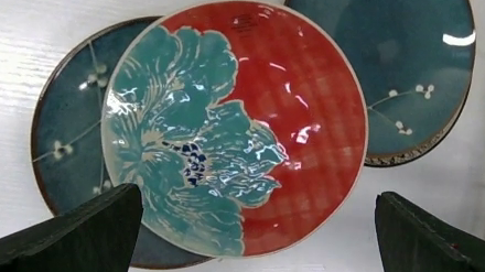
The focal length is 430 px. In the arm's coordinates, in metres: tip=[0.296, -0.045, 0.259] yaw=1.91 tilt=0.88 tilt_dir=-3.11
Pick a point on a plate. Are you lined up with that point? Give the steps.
Plate: pixel (235, 111)
Going straight down, the gripper lands at: (174, 152)
Offset right in the image ≈ 0.048 m
Offset up in the image ≈ 0.035 m
Image right, in the arm's axes = (cos(yaw), sin(yaw)) = (cos(1.91), sin(1.91)) = (-0.333, 0.943)
Image up, in the arm's axes = (-sin(yaw), cos(yaw)) = (-0.943, -0.333)
Move = offset right × image right + offset up × image up = 0.048 × (-0.333, 0.943) + 0.035 × (-0.943, -0.333) = (-0.049, 0.034) m
Goal = tip + move = (0.296, -0.045) + (-0.049, 0.034) = (0.247, -0.011) m
Length of the move = √((-0.049)² + 0.034²) = 0.060 m
Lined up (within 0.02 m)? 0.060 ≥ 0.02, so no
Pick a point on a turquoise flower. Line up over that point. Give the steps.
Turquoise flower: pixel (201, 160)
Going straight down, the gripper lands at: (174, 152)
Offset right in the image ≈ 0.022 m
Offset up in the image ≈ -0.007 m
Image right, in the arm's axes = (cos(yaw), sin(yaw)) = (cos(1.91), sin(1.91)) = (-0.333, 0.943)
Image up, in the arm's axes = (-sin(yaw), cos(yaw)) = (-0.943, -0.333)
Move = offset right × image right + offset up × image up = 0.022 × (-0.333, 0.943) + (-0.007) × (-0.943, -0.333) = (-0.001, 0.023) m
Goal = tip + move = (0.296, -0.045) + (-0.001, 0.023) = (0.295, -0.022) m
Length of the move = √((-0.001)² + 0.023²) = 0.023 m
Already lined up (within 0.02 m)? 0.023 ≥ 0.02, so no
